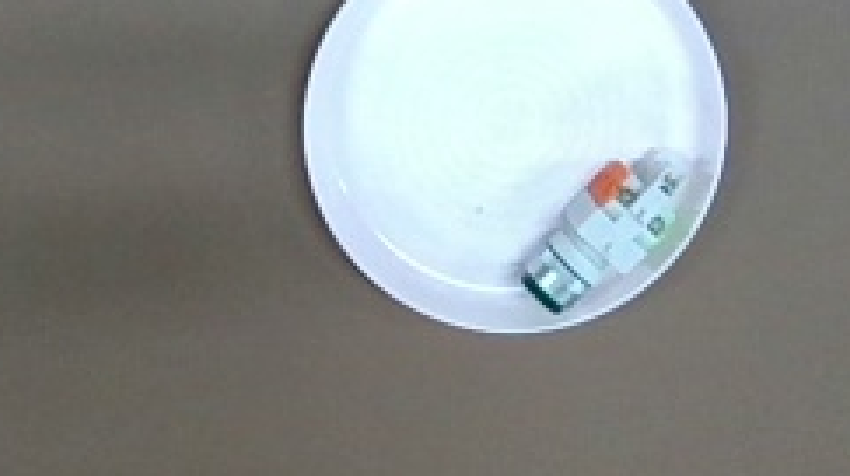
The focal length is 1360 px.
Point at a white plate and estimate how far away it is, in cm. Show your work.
Location: (515, 54)
Opposite edges: (306, 124), (725, 124)
Size in the image = 725 - 306 = 419 px
Physical size ≈ 18.5 cm
Distance from the camera = focal length × physical size / size in the image = 1360 × 18.5 / 419 = 60.0 cm
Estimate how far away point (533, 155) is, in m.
0.607
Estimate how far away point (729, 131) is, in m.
0.608
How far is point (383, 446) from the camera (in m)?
0.628
